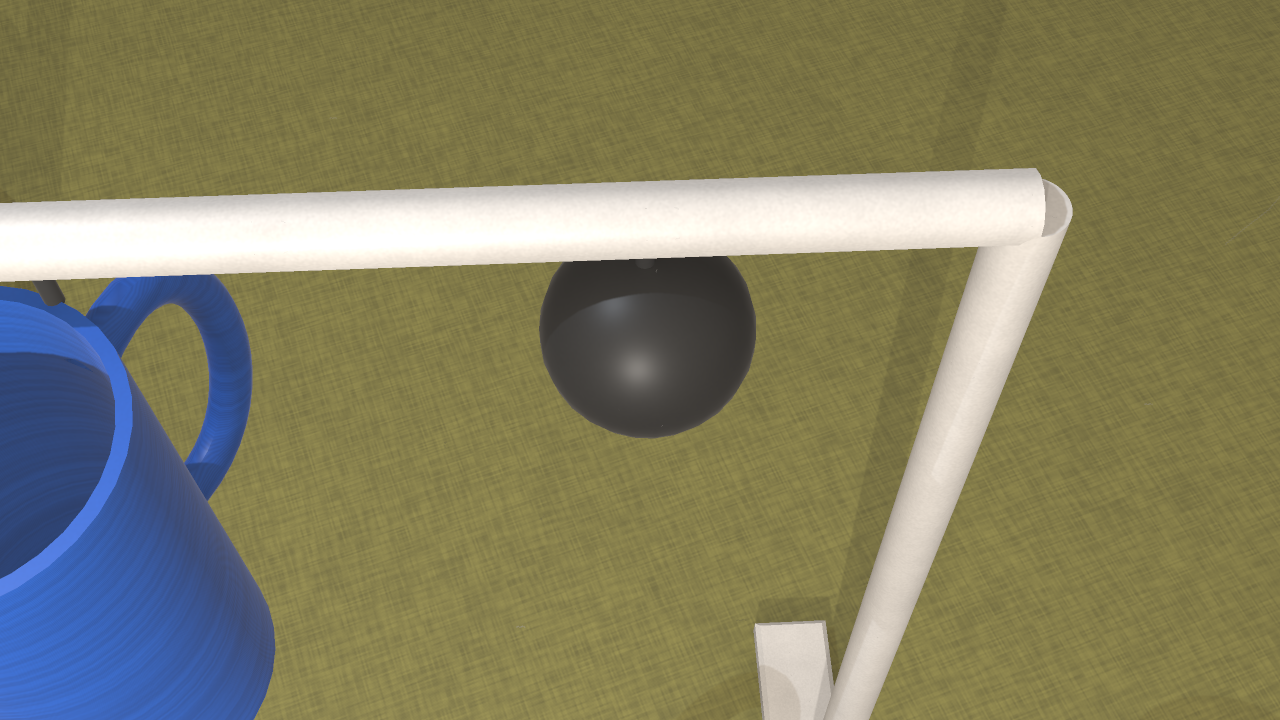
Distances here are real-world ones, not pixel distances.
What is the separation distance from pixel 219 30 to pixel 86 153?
107mm

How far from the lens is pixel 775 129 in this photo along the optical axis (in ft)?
2.58

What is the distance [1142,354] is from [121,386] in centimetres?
55.9

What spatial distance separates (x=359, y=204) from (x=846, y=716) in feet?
0.92

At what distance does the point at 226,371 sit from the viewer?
341mm

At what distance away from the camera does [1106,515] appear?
0.66 m

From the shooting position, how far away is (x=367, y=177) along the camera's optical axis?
0.77 metres

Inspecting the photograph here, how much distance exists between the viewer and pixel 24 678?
10.58 inches

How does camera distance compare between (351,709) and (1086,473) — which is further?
(1086,473)

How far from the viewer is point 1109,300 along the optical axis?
2.388ft

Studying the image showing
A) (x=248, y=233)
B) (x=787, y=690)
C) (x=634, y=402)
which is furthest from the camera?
(x=787, y=690)

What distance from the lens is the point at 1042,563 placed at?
649 millimetres

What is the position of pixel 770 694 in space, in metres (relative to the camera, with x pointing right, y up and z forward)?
(0.053, -0.137, 0.603)

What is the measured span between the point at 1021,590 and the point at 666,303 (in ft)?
1.38

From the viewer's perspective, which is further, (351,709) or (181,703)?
(351,709)

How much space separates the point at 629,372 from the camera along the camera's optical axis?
27.1 cm

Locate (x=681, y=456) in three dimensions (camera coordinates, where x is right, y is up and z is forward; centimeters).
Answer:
(1.9, -4.4, 67.7)

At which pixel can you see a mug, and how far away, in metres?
(144, 533), 0.268 metres
